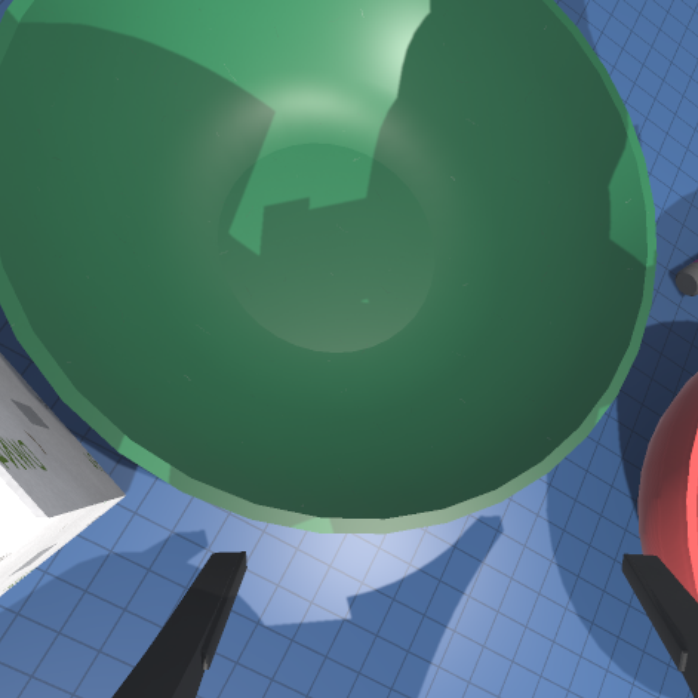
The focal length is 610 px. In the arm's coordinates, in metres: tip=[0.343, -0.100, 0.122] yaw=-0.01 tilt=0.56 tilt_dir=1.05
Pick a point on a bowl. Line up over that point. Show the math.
Bowl: at (316, 243)
Going straight down, the gripper lands at: (386, 542)
Offset right in the image ≈ -0.024 m
Offset up in the image ≈ 0.086 m
Image right, in the arm's axes = (cos(yaw), sin(yaw)) = (cos(-0.01), sin(-0.01)) = (1.000, -0.010)
Image up, in the arm's axes = (-sin(yaw), cos(yaw)) = (0.010, 1.000)
Move = offset right * image right + offset up * image up = -0.024 * (1.000, -0.010) + 0.086 * (0.010, 1.000) = (-0.023, 0.086) m
Target = tip + move = (0.343, -0.100) + (-0.023, 0.086) = (0.320, -0.014) m
Length of the move = sqrt((-0.023)^2 + 0.086^2) = 0.089 m
Already lined up (within 0.02 m)? 0.089 >= 0.02, so no
